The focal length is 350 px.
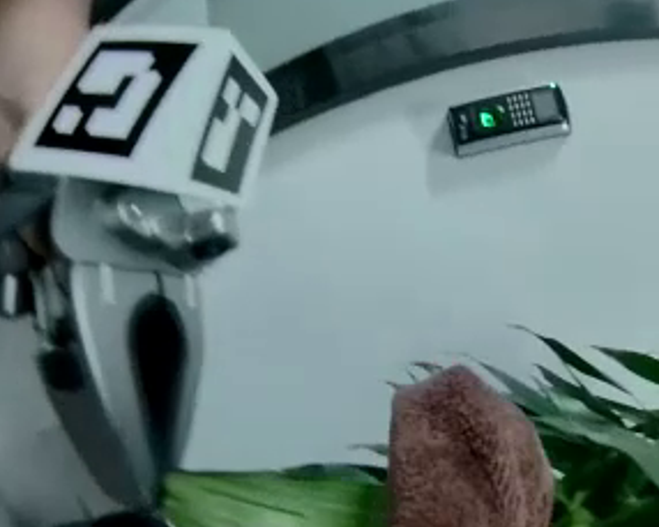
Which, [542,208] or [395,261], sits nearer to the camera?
[542,208]

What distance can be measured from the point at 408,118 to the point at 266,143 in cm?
29.0

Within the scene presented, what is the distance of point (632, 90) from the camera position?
17.17 inches

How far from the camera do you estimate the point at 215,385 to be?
0.803 m

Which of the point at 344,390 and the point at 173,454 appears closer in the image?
the point at 173,454

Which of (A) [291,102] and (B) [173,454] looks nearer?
(B) [173,454]

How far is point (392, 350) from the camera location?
606mm

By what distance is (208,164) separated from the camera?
14.4cm

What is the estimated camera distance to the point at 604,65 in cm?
45.9

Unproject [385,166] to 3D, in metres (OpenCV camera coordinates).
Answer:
(0.091, -0.170, 0.622)

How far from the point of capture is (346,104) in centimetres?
66.2

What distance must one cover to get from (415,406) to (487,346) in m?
0.496

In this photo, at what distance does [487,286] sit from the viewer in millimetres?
533

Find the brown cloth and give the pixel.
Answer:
(464, 466)

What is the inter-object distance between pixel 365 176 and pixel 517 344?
39.6 cm

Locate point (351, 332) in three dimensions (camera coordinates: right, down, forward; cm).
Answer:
(3.7, 12.5, 64.3)

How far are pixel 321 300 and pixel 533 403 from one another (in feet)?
1.534

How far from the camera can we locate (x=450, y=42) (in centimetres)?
55.7
